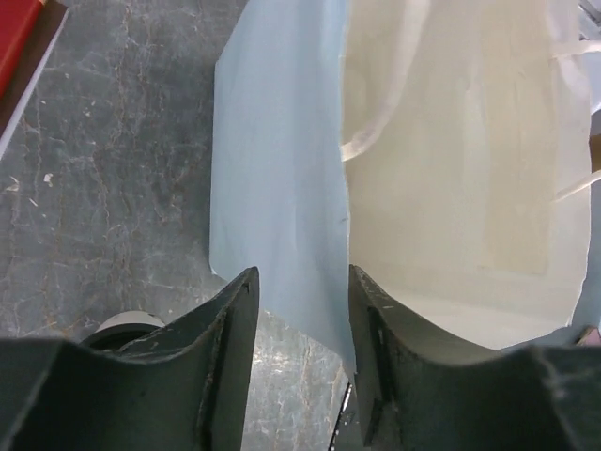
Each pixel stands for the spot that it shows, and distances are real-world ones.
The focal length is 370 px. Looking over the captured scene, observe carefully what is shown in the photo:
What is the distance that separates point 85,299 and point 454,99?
33.7cm

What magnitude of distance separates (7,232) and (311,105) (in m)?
0.292

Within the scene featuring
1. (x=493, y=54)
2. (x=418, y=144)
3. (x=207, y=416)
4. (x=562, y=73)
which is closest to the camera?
(x=207, y=416)

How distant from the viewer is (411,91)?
27.4cm

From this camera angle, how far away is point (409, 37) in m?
0.265

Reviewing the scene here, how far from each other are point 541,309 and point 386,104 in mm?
188

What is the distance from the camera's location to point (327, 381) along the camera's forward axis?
0.419 m

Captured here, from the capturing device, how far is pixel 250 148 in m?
0.227

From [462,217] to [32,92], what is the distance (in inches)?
13.78

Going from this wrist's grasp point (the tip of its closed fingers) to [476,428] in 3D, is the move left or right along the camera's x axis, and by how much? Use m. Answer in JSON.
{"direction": "right", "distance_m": 0.021}

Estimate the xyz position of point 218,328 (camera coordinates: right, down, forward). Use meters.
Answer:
(-0.020, 0.024, 0.086)

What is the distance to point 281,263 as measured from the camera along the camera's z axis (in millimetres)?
185

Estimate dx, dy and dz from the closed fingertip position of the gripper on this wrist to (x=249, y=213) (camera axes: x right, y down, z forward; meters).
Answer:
(-0.034, -0.027, 0.081)

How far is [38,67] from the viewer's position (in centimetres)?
30.3

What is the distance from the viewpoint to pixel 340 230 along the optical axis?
0.432 ft

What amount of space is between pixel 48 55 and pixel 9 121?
64 millimetres

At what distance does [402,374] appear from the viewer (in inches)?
2.37

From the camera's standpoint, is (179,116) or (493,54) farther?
(179,116)

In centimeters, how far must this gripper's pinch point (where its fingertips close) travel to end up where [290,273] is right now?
2.5

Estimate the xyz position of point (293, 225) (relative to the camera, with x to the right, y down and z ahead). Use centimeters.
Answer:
(-0.6, -0.1, 16.9)

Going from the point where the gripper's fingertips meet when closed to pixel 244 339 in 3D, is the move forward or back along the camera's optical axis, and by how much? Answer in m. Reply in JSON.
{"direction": "back", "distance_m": 0.038}

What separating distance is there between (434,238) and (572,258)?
8.7 centimetres

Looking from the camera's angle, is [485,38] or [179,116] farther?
[179,116]

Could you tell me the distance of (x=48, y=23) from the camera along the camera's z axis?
30.4 centimetres

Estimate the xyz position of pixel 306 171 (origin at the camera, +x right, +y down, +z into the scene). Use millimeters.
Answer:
(0, -23, 154)

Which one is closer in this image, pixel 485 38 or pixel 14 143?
pixel 485 38

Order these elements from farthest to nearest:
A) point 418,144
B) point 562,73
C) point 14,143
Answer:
point 14,143, point 418,144, point 562,73
